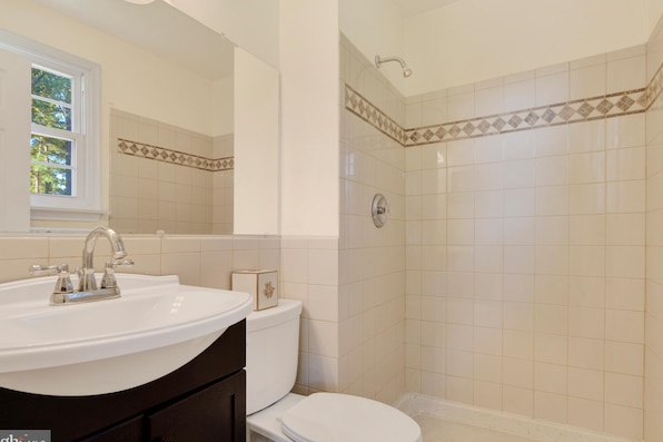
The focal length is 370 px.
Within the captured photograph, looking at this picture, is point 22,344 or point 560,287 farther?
point 560,287

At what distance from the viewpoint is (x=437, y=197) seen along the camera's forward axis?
7.30 feet

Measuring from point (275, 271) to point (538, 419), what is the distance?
5.34ft

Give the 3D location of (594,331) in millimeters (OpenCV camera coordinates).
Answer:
(1314, 550, 1846)

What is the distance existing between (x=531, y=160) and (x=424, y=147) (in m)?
0.60

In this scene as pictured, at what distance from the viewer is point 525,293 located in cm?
199

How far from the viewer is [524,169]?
78.3 inches

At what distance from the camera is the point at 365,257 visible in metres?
1.83

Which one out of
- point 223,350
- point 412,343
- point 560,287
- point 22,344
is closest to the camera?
point 22,344

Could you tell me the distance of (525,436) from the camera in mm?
1912

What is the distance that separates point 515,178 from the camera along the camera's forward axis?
6.60ft

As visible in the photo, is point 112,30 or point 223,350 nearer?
point 223,350

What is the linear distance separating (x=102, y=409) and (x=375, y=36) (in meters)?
1.99

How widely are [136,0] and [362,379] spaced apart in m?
1.78

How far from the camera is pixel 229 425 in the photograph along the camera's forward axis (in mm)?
929

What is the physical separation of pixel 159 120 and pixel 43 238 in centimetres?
55

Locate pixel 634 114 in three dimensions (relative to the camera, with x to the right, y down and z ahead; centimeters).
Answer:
(145, -51, 176)

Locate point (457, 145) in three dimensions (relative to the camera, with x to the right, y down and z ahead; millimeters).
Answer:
(745, -447, 2167)

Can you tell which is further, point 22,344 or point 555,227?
point 555,227

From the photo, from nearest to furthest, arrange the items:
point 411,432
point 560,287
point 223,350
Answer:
point 223,350 → point 411,432 → point 560,287

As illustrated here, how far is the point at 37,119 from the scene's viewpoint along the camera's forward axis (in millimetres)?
978

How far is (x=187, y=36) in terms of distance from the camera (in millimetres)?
1372

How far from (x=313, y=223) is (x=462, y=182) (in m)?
1.00
